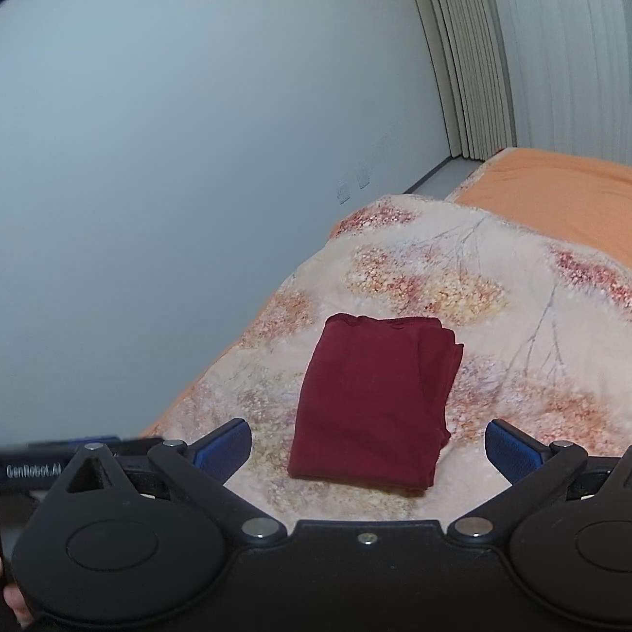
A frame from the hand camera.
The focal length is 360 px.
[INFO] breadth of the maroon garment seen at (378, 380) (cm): 20.4
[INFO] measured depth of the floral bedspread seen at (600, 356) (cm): 46.4
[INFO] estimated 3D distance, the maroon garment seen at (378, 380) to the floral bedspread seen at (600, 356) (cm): 33.6
